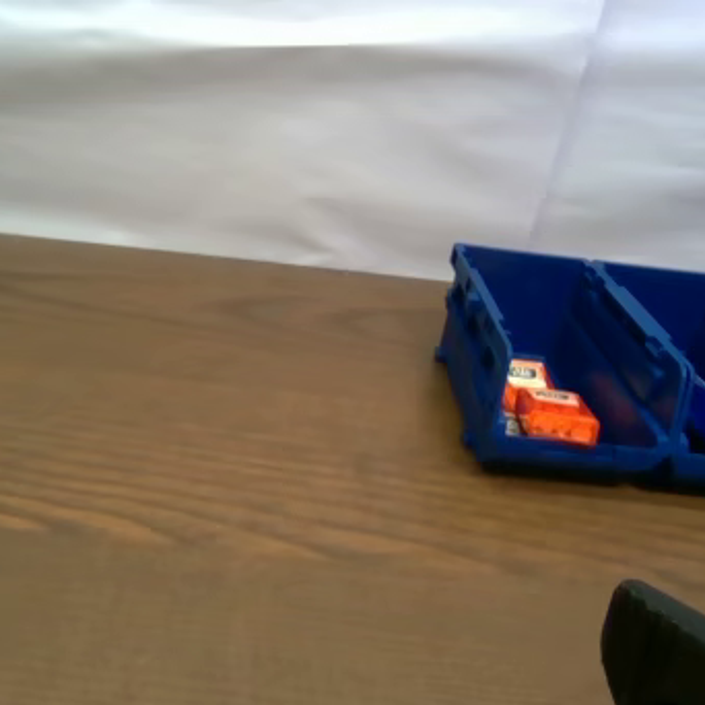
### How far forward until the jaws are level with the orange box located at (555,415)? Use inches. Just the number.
10.3

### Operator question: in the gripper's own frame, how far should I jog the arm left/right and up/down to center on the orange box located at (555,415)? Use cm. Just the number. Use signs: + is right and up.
+14.4, -11.3

